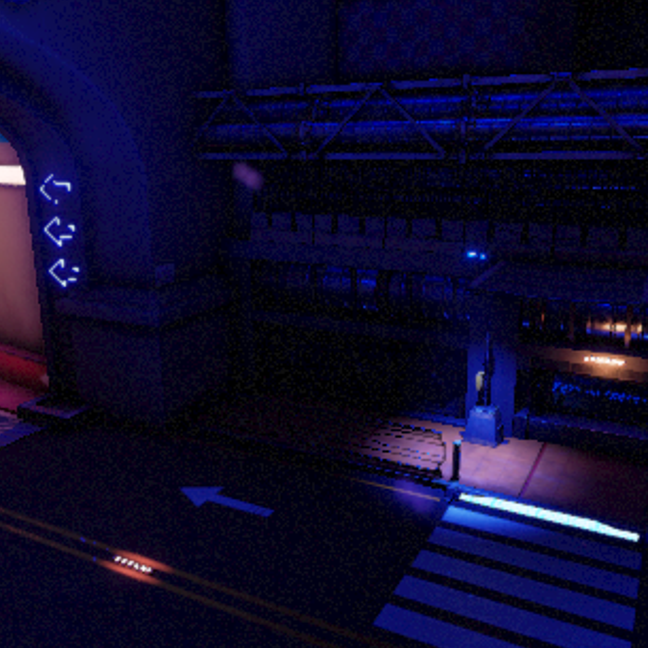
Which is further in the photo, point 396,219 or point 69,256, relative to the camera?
point 69,256

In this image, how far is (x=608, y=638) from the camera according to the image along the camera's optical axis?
517 inches

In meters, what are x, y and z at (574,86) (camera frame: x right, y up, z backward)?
(6.16, 5.87, -16.70)

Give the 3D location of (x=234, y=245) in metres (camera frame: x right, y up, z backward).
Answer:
(-3.23, 2.84, -24.33)

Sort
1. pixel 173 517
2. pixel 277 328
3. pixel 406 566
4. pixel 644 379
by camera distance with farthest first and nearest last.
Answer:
pixel 277 328 > pixel 644 379 > pixel 173 517 > pixel 406 566

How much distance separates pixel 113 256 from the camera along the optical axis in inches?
872

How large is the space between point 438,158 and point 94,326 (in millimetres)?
12479

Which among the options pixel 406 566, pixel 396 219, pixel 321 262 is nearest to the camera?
pixel 406 566

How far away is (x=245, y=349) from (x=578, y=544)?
44.2ft

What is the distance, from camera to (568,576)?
49.1ft

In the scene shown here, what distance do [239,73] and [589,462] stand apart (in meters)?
17.0

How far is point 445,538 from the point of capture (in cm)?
1639

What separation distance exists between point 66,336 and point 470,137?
50.2 feet

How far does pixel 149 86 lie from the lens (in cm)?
2047

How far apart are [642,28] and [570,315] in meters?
14.3

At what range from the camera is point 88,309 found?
22.3 meters

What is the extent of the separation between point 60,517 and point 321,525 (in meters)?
6.72

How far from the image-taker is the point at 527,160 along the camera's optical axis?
756 inches

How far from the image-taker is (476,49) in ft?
72.8

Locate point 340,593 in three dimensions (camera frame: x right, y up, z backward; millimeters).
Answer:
(345, -5688, -14467)

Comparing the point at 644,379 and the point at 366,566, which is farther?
the point at 644,379

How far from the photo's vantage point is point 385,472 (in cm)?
1933

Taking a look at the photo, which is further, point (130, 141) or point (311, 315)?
point (311, 315)
